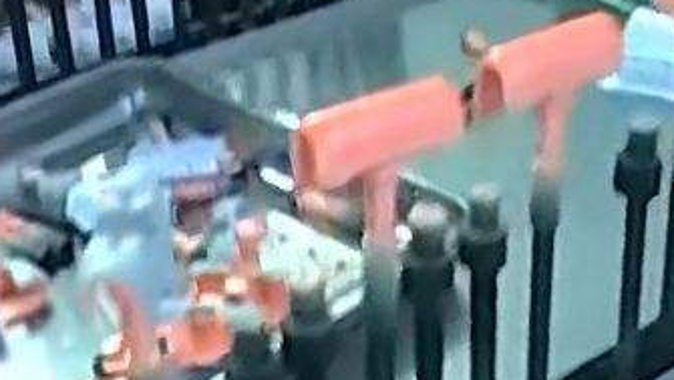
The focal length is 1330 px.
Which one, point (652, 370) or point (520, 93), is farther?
point (652, 370)

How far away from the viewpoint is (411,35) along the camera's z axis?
142.5 cm

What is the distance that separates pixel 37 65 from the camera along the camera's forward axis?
45.47 inches

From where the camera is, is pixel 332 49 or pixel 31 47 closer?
pixel 31 47

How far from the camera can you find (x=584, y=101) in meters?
0.71

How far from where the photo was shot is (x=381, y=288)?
1.997 feet

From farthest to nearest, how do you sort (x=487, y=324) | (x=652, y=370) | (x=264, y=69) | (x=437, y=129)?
(x=264, y=69) → (x=652, y=370) → (x=487, y=324) → (x=437, y=129)

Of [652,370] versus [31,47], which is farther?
[31,47]

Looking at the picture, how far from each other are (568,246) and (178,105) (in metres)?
0.45

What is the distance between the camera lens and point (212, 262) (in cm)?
89.9

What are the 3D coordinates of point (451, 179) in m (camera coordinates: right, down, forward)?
(0.054, -0.005, 0.631)

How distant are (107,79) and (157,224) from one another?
0.59 meters

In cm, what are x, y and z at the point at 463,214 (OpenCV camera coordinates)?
(6.1, 1.2, 64.3)

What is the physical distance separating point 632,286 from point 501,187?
6.08 inches

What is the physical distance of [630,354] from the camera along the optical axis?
0.77 metres

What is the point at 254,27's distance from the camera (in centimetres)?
129.7

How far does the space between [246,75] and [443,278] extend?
69.1cm

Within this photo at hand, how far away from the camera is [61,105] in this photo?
1074mm

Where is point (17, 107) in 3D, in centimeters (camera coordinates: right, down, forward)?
(-25.6, -6.6, 107.4)

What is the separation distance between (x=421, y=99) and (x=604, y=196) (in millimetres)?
187

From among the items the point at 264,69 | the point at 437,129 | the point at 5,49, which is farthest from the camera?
the point at 264,69

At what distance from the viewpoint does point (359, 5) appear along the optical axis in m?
1.38

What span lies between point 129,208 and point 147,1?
71.7cm
